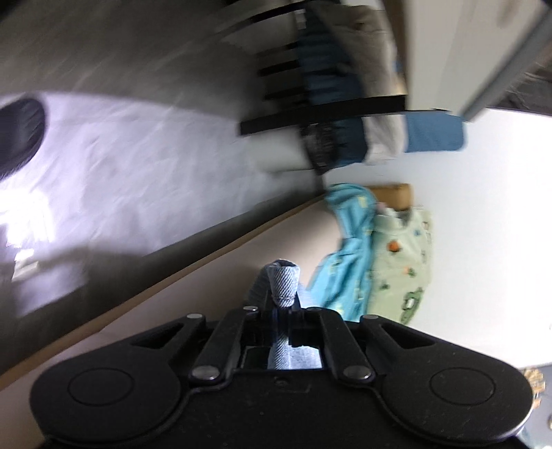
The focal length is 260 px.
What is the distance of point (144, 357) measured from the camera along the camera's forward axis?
0.200 ft

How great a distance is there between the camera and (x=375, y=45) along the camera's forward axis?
2.117 ft

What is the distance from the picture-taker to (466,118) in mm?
489

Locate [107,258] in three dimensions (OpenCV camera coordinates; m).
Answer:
(-0.344, 0.041, 0.421)

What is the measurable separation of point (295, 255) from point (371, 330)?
0.321 m

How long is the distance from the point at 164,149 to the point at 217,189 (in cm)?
21.7

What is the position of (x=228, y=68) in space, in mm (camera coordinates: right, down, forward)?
(-184, -573, 725)

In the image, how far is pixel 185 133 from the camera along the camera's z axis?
1.957 ft

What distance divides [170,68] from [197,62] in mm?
117

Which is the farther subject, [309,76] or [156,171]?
[309,76]

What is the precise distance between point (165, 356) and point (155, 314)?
0.730 feet

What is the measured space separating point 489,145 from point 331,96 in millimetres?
908

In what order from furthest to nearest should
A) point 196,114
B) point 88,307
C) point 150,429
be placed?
point 196,114
point 88,307
point 150,429

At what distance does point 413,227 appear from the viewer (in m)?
0.917

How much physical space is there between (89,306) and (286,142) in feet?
2.373

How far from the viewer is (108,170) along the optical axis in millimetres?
414

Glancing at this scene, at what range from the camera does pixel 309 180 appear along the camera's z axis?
1380mm

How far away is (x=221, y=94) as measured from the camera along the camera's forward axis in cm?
71.1

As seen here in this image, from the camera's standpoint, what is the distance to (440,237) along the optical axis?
121.4 centimetres

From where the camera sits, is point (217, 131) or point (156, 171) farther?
point (217, 131)

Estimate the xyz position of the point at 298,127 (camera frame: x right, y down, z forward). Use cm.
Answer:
(5.1, -34.6, 75.7)

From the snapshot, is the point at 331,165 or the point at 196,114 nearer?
the point at 196,114

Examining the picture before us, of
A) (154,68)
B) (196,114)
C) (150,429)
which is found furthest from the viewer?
(196,114)
